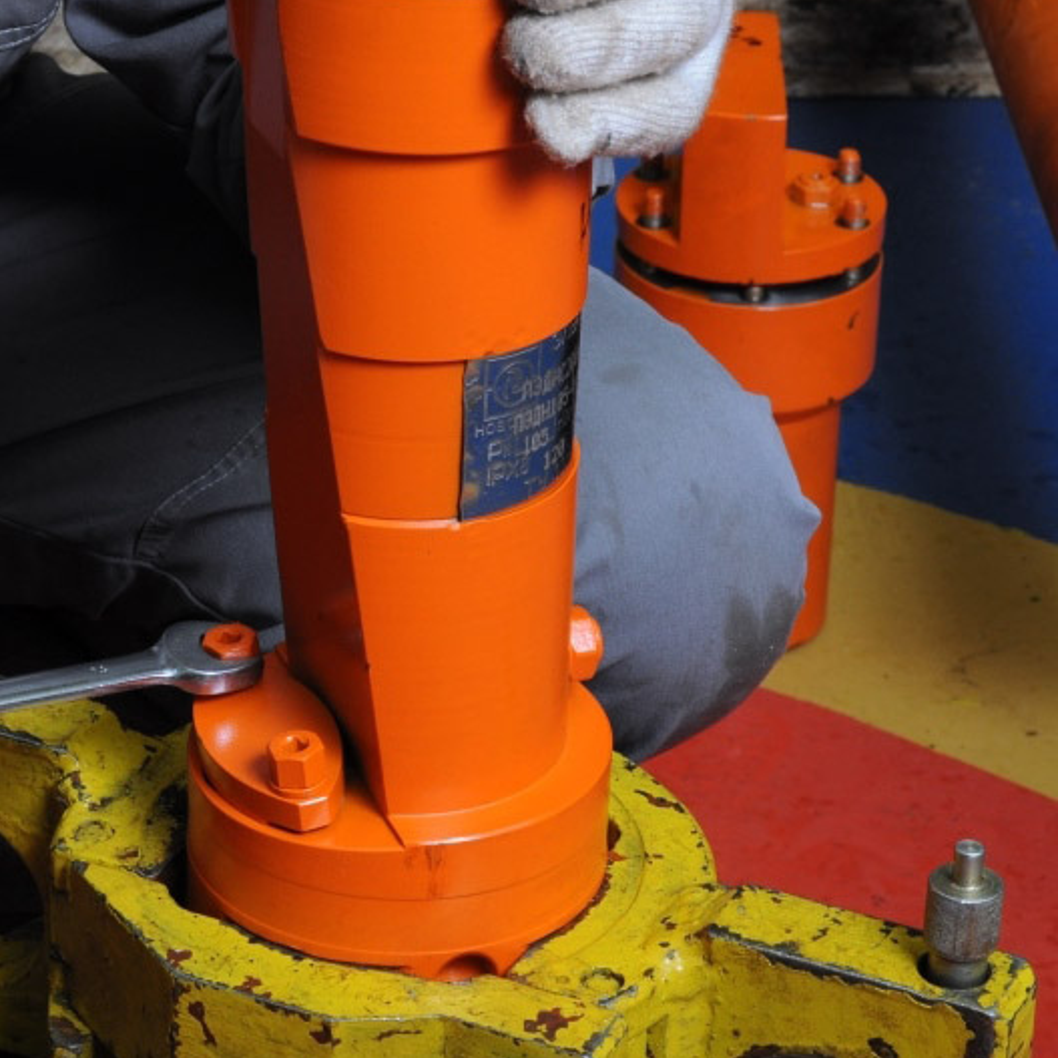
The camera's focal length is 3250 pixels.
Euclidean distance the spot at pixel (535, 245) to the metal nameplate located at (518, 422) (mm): 51
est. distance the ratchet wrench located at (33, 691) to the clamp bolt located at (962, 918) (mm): 269
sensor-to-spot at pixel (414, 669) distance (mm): 901
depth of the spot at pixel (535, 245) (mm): 862
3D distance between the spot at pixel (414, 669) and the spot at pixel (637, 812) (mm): 118
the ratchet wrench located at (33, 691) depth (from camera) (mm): 937
